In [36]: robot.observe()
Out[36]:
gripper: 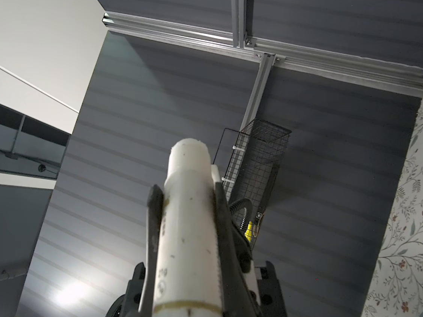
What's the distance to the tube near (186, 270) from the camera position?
81 millimeters.

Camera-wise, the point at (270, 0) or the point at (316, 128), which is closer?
The point at (270, 0).

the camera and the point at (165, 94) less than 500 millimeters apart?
No.

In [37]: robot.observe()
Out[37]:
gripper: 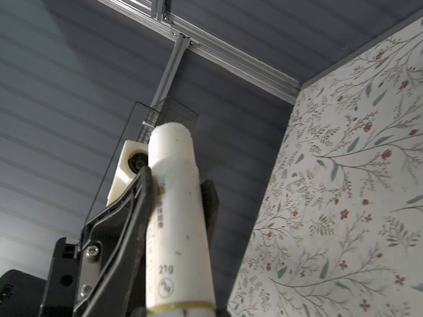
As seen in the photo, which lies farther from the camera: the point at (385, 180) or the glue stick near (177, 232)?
The point at (385, 180).

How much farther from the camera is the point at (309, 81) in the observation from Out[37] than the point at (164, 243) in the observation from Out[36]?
675 millimeters.

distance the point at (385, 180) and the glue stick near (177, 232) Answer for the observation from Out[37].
411 millimeters.

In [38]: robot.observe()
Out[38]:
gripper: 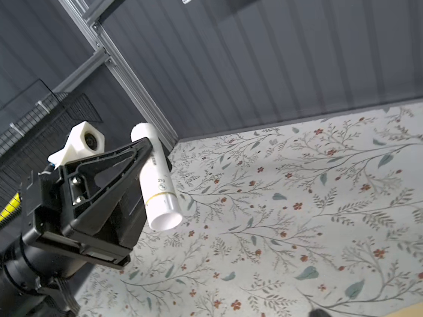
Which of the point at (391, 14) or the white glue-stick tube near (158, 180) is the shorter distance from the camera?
The white glue-stick tube near (158, 180).

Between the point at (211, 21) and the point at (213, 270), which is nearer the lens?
The point at (213, 270).

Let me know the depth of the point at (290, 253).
425 millimeters.

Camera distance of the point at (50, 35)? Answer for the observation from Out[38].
682 millimeters.

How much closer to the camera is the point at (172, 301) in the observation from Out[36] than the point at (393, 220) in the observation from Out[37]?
290 millimeters.

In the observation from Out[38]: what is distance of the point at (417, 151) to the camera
449 millimeters.

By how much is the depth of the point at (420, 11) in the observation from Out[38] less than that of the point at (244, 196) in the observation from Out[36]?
247 millimeters.

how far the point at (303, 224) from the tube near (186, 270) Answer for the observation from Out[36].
684 millimeters.

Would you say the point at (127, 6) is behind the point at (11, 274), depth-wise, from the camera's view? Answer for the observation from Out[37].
Yes.

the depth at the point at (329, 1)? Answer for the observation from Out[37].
561 millimeters.

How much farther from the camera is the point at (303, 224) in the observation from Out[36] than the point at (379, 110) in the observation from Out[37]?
232 millimeters.

